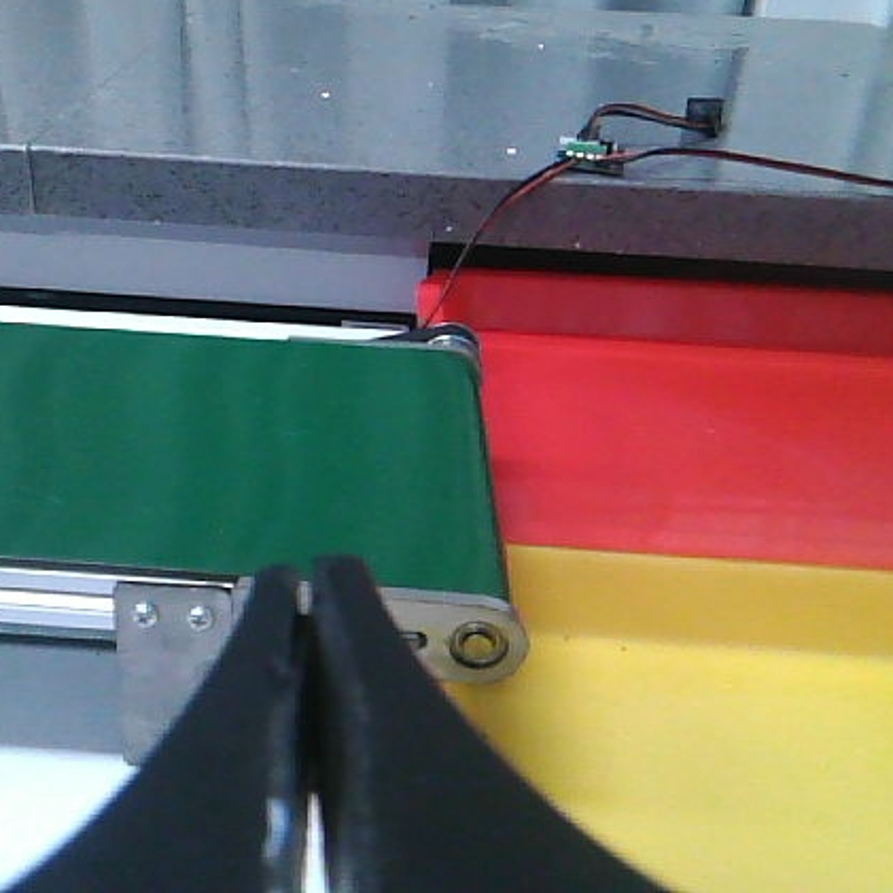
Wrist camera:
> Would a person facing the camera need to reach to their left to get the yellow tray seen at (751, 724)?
yes
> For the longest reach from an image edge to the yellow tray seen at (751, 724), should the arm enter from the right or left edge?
left
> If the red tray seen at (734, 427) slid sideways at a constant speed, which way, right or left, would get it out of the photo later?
left
